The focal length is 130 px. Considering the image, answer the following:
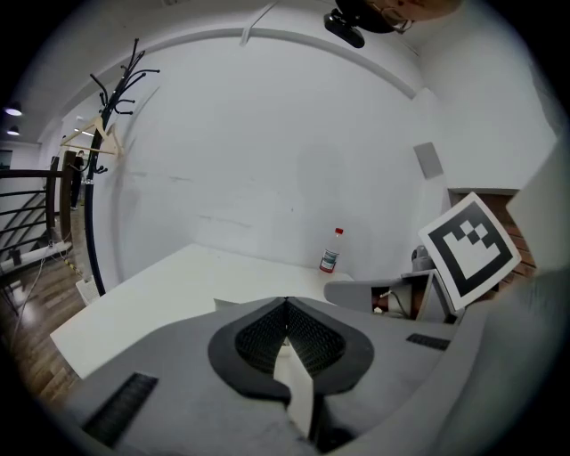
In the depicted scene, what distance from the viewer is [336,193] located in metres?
0.623

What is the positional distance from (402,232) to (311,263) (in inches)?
24.59

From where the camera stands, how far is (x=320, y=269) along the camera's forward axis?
57.4cm

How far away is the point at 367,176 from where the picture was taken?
62.5 cm

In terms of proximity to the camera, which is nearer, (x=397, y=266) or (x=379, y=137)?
(x=379, y=137)

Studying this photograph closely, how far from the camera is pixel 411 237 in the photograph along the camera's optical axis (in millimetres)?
710

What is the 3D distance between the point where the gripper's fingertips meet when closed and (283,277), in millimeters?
438

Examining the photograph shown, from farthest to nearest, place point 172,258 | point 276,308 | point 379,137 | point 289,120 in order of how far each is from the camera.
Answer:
1. point 379,137
2. point 289,120
3. point 172,258
4. point 276,308

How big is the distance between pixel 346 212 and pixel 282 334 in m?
0.651

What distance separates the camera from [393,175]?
638 millimetres

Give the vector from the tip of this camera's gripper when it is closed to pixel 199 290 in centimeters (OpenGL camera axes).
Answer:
(-24.9, -12.5, -20.7)

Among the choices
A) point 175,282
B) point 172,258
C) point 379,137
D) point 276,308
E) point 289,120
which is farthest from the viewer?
point 379,137

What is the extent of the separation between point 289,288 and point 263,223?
307mm

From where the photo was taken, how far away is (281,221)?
2.030 feet

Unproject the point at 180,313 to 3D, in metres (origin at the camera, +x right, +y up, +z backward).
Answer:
(-0.237, -0.193, -0.224)

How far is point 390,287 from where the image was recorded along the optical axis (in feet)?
0.318

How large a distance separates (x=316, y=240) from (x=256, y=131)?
0.600 metres

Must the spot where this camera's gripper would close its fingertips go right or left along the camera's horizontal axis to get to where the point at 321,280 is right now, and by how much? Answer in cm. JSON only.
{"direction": "right", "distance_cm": 15.1}

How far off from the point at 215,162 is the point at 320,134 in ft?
1.719

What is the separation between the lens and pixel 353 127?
0.581 meters

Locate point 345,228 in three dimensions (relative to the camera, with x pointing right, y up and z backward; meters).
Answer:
(0.300, -0.007, -0.652)

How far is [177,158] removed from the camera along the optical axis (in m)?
0.526

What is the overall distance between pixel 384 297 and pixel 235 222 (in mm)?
603

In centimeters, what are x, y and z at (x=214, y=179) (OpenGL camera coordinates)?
(-33.5, 22.2, -56.2)

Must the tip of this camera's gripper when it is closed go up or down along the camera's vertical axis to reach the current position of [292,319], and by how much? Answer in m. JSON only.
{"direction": "down", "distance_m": 0.018}

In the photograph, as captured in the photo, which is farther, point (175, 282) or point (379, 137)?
point (379, 137)
